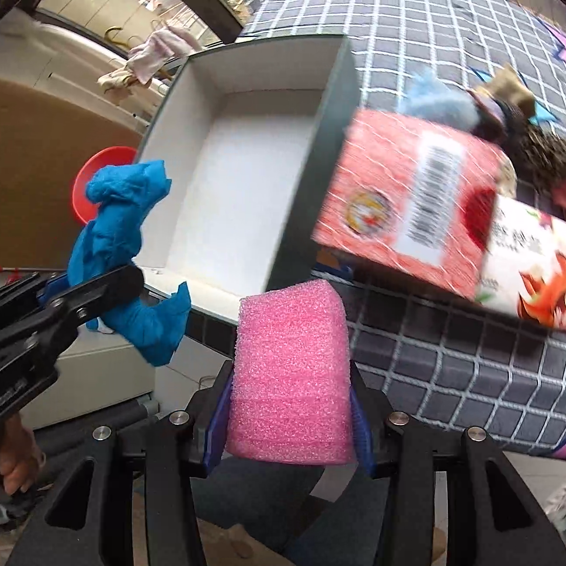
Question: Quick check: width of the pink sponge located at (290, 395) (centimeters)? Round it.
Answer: 4 centimeters

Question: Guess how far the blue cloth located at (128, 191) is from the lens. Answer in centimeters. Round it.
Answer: 14 centimeters

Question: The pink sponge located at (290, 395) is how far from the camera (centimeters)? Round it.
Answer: 9 centimeters

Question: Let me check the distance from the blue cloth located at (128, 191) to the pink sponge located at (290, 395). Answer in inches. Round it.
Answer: 6 inches

